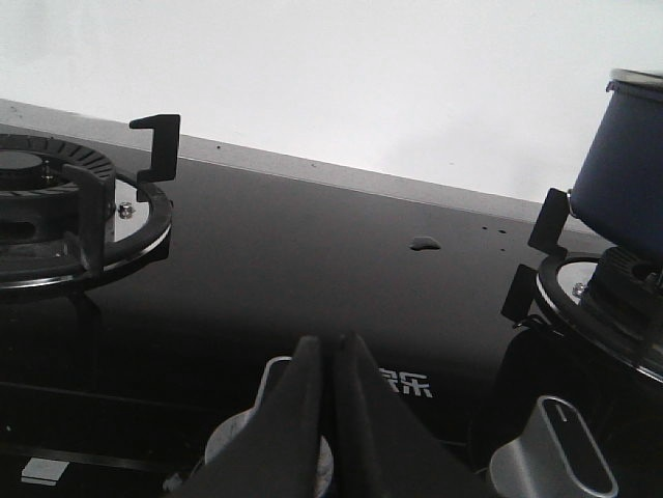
How far must you still advance to be level with the pot at (625, 157)?
[A] 20 centimetres
[B] 10 centimetres
[C] 5 centimetres
A

Gripper-to-pot at (625, 157) alignment offset, please.
[A] left by 18 centimetres, up by 0 centimetres
[B] right by 18 centimetres, up by 0 centimetres
B

In the left-right direction, how far is the knobs at (553, 455) from the fingers?
[A] left by 7 centimetres
[B] right by 7 centimetres
B

In the wrist cam view, is the knobs at (553, 455) up or down from where the gripper points, and by how much?
[A] up by 5 centimetres
[B] down by 5 centimetres
B

